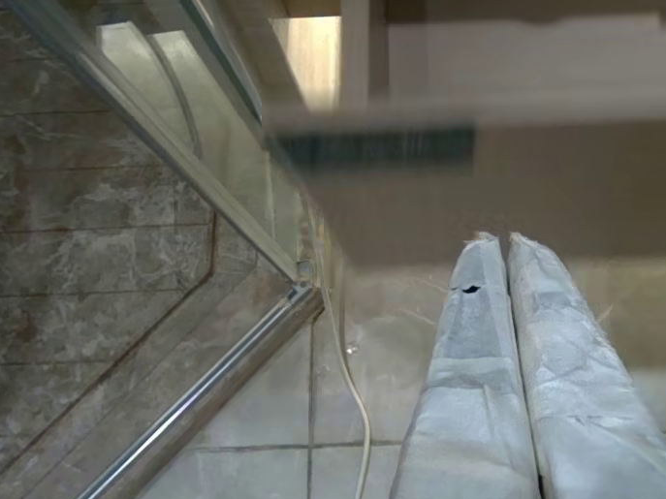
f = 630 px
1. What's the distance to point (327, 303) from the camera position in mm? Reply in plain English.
Along the camera's viewing axis, point (327, 303) is 673 millimeters out.
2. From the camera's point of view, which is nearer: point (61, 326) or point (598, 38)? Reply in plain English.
Of point (598, 38) and point (61, 326), the one nearer the lens is point (598, 38).
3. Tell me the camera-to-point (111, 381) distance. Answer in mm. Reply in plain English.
Measured from the camera, point (111, 381) is 676 millimeters away.
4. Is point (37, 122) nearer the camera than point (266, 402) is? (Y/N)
N
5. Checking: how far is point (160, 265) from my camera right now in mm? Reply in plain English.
Along the camera's viewing axis, point (160, 265) is 707 millimeters out.
